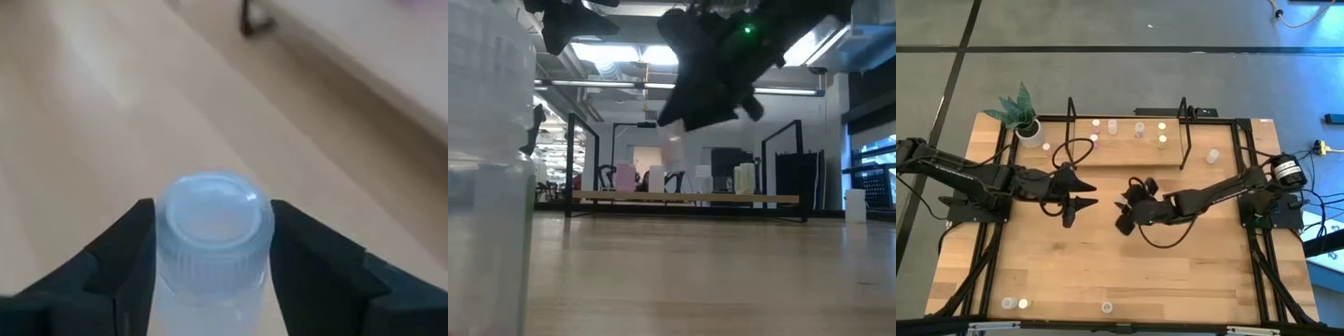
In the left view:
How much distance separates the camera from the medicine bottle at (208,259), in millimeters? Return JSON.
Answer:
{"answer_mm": 103}
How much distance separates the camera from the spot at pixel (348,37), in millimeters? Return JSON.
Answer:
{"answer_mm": 266}
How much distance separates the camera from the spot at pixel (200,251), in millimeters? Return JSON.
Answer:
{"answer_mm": 102}
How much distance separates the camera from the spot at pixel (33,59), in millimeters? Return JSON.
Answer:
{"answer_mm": 316}
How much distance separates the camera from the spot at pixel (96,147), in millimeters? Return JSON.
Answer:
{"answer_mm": 267}
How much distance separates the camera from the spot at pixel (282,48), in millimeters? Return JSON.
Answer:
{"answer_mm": 324}
